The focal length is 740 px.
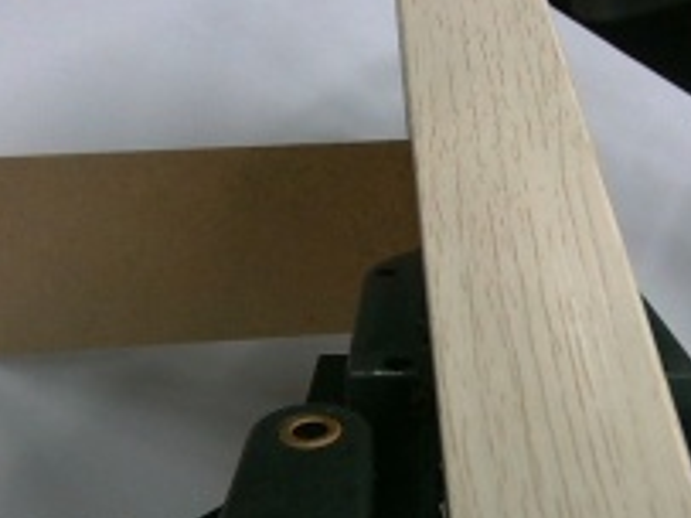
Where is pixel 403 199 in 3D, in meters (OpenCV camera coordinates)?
(0.018, -0.018, 0.221)

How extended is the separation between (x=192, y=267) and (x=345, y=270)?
4.6 cm

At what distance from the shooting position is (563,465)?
0.066 meters

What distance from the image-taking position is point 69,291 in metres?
0.230

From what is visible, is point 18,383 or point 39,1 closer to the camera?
point 18,383

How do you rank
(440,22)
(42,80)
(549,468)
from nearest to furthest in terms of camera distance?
1. (549,468)
2. (440,22)
3. (42,80)

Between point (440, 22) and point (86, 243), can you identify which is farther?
point (86, 243)

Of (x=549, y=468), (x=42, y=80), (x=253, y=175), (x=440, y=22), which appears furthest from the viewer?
(x=42, y=80)

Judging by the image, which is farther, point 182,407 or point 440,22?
point 182,407

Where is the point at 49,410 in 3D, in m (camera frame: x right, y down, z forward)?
(-0.092, 0.047, 0.238)

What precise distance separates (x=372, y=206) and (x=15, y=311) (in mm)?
112

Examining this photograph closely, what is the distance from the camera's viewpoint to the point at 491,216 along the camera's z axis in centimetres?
8.6

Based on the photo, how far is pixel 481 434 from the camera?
0.069 m

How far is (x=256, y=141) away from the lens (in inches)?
13.48

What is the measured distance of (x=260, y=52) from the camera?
1.264 feet

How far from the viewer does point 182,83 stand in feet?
1.156

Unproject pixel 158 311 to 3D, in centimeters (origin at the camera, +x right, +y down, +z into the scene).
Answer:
(-5.6, 1.6, 23.1)

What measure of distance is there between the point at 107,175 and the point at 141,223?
1.6 cm

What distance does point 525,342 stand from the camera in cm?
7.5

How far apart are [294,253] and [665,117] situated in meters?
0.351

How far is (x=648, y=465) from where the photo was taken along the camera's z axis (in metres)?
0.065

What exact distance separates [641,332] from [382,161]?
151 mm

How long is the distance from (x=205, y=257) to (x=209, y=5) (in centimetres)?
21.6
